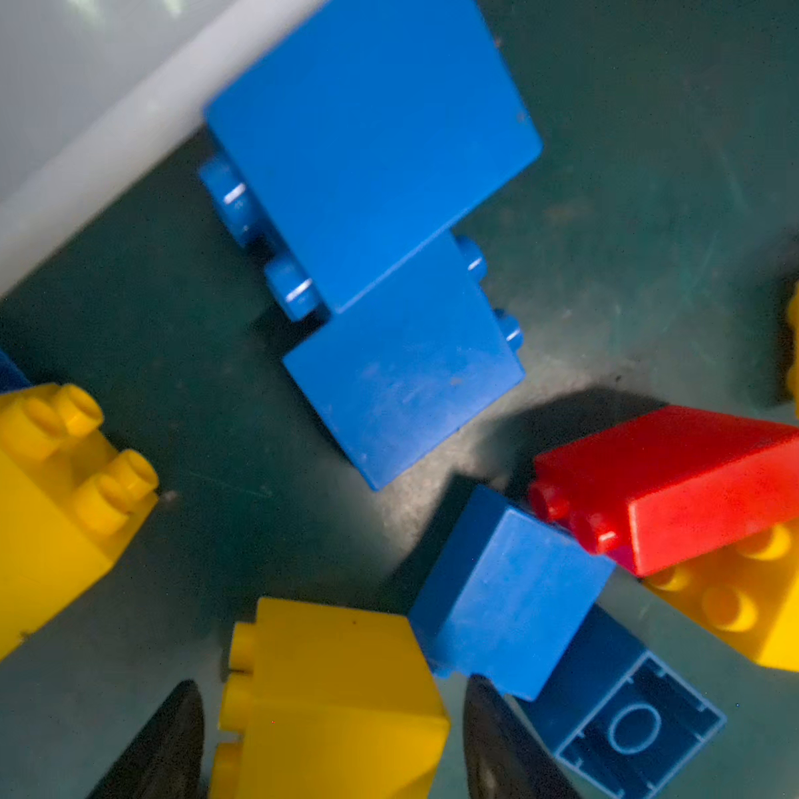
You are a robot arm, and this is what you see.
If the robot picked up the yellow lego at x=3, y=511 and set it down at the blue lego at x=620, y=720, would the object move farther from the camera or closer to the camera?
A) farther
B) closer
A

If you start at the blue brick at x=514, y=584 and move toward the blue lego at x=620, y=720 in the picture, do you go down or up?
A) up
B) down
B

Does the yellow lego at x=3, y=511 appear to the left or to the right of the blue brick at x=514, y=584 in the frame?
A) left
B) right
A

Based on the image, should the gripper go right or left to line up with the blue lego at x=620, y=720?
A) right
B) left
A

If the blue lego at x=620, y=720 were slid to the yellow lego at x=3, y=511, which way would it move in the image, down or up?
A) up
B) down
A

